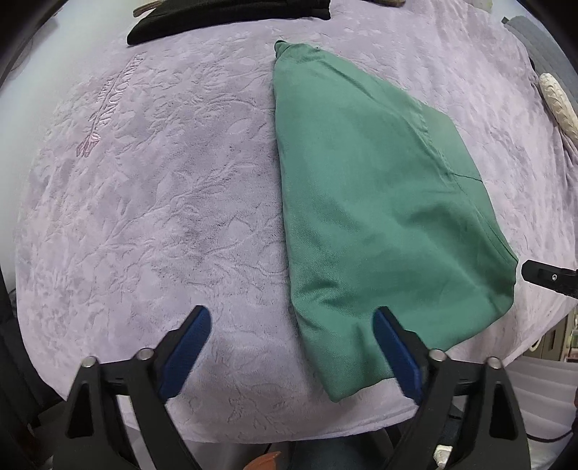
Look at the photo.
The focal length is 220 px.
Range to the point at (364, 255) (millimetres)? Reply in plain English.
The distance between the lens and the point at (364, 255) is 141 millimetres.
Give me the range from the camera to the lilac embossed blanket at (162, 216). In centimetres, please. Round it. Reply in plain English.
The depth of the lilac embossed blanket at (162, 216) is 19 centimetres.
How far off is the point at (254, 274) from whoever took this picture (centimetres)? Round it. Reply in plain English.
Seen from the camera, the point at (254, 274) lies at a depth of 19 centimetres.
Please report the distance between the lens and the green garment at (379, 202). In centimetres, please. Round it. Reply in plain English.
From where the picture was taken, the green garment at (379, 202) is about 16 centimetres away.
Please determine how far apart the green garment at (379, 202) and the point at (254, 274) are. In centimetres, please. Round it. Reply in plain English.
In the real scene, the green garment at (379, 202) and the point at (254, 274) are separated by 12 centimetres, point to point.
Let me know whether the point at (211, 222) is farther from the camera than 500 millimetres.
Nope
